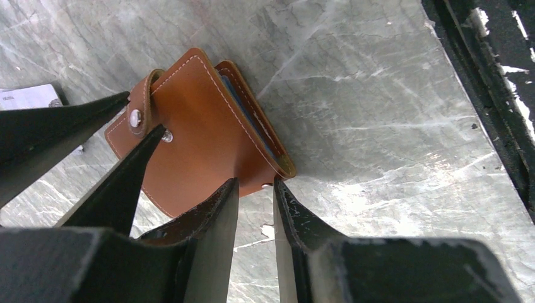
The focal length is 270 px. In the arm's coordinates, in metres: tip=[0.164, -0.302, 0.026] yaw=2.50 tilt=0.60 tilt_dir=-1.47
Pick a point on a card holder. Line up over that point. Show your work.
Card holder: pixel (194, 97)
Going straight down, the gripper lands at: (255, 184)
Gap right in the image ≈ -0.031 m
Gap up in the image ≈ 0.047 m
Image right, in the arm's axes = (cos(yaw), sin(yaw)) = (cos(2.50), sin(2.50)) = (-0.801, 0.598)
Image up, in the arm's axes = (-sin(yaw), cos(yaw)) = (-0.598, -0.801)
Move = gap right × image right + gap up × image up = -0.031 × (-0.801, 0.598) + 0.047 × (-0.598, -0.801) = (-0.003, -0.056) m
New position = tip + move = (0.164, -0.302) + (-0.003, -0.056) = (0.161, -0.358) m
Length of the move = √((-0.003)² + (-0.056)²) = 0.056 m
Already lined up (within 0.02 m)? 0.056 ≥ 0.02, so no
